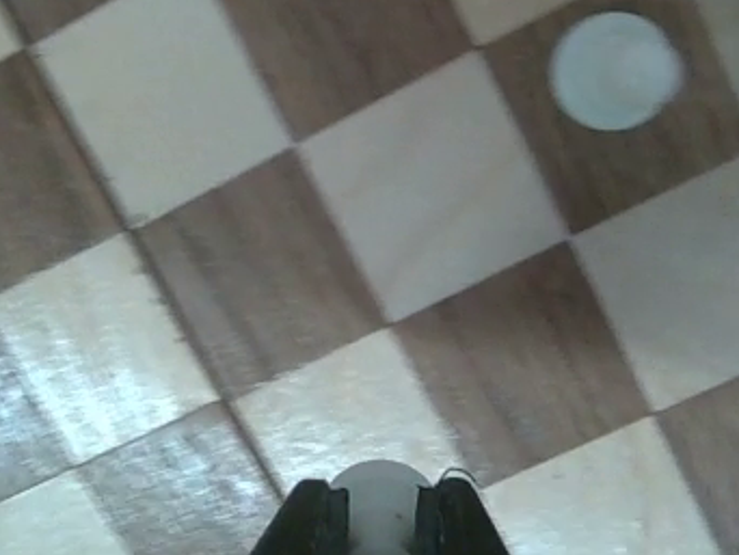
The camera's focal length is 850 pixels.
What's the depth to the spot at <670, 234>? A rough figure will do.
about 12 centimeters
How far does the spot at <387, 402> lie from the point of view of this shot? A rough figure will do.
about 13 centimeters
Would the spot at <312, 130> be more than 6.4 centimeters from the camera in this shot? Write 1 for yes and 0 for no.
1
What is the distance between the camera and the spot at <413, 314>? A rough figure will do.
about 13 centimeters
Give me the depth of the spot at <294, 251>. A rough figure will do.
about 13 centimeters
What distance is the spot at <5, 124> from the camera at? A rough figure will do.
about 13 centimeters
Under 30 centimeters from the camera, the spot at <158, 482>? Write 1 for yes and 0 for no.
1
Tell me how far it is between the spot at <158, 482> and the spot at <312, 130>. A rough figure will do.
about 6 centimeters
